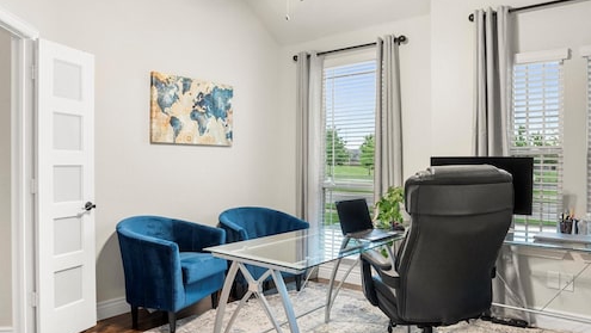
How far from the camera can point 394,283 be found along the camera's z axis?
2.38 m

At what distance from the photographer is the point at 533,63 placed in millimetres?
3540

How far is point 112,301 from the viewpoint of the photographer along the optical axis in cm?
388

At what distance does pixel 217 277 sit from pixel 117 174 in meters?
1.25

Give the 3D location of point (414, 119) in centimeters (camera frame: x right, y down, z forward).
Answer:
(120, -47, 439)

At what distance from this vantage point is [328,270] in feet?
16.5

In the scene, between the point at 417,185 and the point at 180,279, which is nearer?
the point at 417,185

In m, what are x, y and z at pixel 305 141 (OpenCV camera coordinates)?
(0.12, -0.29, 5.16)

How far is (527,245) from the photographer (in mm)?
2951

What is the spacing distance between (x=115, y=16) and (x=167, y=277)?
2.29 m

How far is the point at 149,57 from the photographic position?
4.17 metres

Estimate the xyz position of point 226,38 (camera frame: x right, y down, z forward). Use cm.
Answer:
(-75, -140, 489)

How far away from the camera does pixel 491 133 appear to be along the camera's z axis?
11.7 ft

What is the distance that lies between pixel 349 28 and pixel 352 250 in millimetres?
3004

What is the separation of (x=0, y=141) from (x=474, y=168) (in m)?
3.15

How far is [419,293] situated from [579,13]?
2606mm

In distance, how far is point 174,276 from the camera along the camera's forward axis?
132 inches

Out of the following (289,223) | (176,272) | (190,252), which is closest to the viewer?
(176,272)

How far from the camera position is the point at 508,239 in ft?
10.3

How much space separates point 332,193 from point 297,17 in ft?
6.72

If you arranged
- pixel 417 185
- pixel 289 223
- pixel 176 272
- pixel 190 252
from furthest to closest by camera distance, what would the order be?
1. pixel 289 223
2. pixel 190 252
3. pixel 176 272
4. pixel 417 185

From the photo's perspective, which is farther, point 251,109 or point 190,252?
point 251,109

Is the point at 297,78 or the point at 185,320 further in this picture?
the point at 297,78
